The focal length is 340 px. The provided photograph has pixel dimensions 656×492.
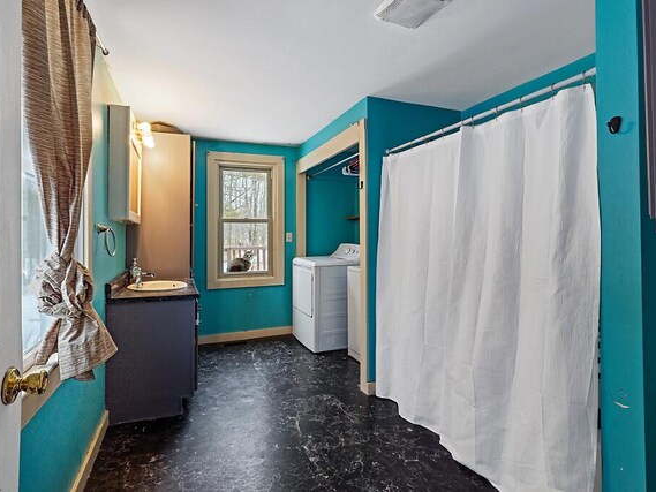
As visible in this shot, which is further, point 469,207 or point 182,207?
point 182,207

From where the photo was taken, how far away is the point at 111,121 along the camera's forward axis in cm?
216

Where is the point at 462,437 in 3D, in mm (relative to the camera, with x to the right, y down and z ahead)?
(719, 1024, 1862)

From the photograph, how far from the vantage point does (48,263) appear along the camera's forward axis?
1208mm

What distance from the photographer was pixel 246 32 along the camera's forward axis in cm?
184

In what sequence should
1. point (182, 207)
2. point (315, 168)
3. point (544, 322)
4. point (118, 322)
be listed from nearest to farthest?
point (544, 322), point (118, 322), point (182, 207), point (315, 168)

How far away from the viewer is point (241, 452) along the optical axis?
75.7 inches

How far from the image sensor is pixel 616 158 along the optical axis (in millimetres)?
1188

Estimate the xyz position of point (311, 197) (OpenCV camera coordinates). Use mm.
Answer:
(-203, -593, 4207)

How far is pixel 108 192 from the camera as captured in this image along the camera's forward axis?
7.08 feet

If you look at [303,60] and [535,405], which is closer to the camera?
[535,405]

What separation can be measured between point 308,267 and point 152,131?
1.97m

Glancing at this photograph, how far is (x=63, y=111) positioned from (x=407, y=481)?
220cm

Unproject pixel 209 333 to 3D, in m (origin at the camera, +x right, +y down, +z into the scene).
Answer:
(-1.32, 0.97, 3.77)

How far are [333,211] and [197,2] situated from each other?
289cm

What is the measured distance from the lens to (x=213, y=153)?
12.5 feet

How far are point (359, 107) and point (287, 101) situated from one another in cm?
58

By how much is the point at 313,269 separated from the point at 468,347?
1.85m

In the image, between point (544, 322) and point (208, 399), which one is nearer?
point (544, 322)

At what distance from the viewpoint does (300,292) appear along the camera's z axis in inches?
150

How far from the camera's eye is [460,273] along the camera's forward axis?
1930 mm

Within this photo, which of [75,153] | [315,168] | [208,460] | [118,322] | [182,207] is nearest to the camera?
[75,153]

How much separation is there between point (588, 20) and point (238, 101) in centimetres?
227
